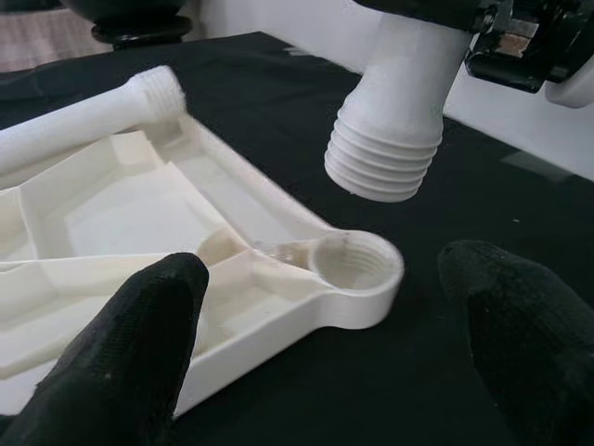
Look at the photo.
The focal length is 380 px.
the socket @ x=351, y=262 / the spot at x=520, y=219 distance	6.7in
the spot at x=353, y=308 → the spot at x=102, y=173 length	10.9in
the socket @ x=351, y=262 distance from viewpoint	9.6in
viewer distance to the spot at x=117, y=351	2.4in
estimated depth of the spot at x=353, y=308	8.2in
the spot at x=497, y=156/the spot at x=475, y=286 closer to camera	the spot at x=475, y=286
